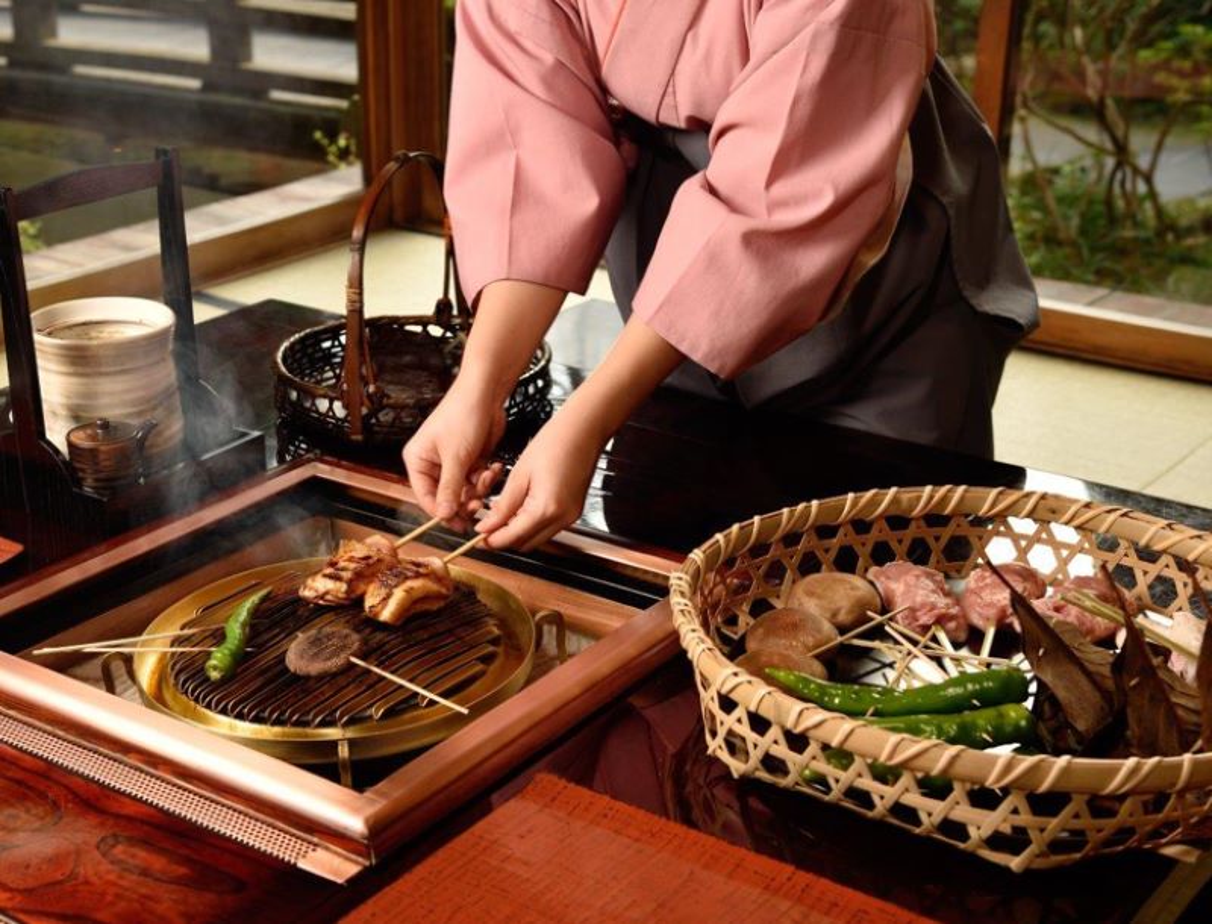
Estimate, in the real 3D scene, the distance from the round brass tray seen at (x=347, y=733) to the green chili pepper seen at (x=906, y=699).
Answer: 338 mm
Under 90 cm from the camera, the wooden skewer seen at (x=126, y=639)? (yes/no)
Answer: no
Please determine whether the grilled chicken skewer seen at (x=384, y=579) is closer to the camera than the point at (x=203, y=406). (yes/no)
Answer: yes
